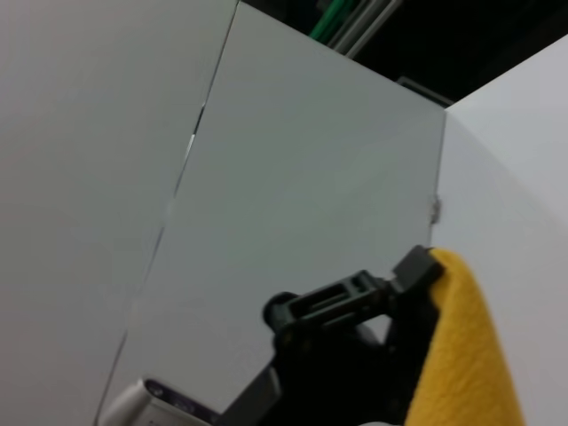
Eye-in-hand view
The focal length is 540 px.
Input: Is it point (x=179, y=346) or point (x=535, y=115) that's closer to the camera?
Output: point (x=179, y=346)
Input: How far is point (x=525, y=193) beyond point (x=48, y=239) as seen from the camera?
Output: about 0.105 meters
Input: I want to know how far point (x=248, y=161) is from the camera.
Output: about 0.731 meters
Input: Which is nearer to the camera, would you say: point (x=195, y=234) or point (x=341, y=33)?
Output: point (x=195, y=234)
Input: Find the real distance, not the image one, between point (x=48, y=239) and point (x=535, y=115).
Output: about 0.638 meters
